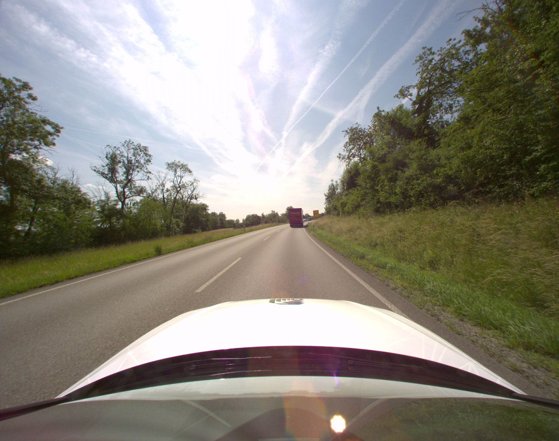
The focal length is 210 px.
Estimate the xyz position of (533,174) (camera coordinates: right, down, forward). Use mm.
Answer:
(7715, -1349, 6452)

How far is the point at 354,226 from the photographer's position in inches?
666

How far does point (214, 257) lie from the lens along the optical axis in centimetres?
902

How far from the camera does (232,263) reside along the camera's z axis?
24.7ft

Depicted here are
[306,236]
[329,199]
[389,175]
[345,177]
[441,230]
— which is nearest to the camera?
[441,230]

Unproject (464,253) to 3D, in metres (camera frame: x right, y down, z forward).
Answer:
(4.92, 0.92, 5.70)

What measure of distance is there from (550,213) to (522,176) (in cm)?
234

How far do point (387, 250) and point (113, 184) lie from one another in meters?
49.0

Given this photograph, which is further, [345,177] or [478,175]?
[345,177]

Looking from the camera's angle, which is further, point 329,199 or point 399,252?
point 329,199

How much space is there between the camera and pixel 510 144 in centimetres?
683

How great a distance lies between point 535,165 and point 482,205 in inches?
69.6

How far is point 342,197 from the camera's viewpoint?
3381cm

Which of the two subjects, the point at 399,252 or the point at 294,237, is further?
the point at 294,237

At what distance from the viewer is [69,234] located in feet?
86.4

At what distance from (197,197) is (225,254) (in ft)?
199

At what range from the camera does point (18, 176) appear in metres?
19.0

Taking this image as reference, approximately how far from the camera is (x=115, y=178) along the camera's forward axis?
40180 millimetres

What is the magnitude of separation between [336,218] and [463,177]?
68.5ft

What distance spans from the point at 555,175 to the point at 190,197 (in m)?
68.0

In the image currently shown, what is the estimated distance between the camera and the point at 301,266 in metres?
7.04

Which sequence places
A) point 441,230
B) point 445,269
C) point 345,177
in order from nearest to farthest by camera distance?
point 445,269, point 441,230, point 345,177

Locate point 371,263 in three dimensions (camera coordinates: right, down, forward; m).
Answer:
(3.07, 1.53, 7.31)
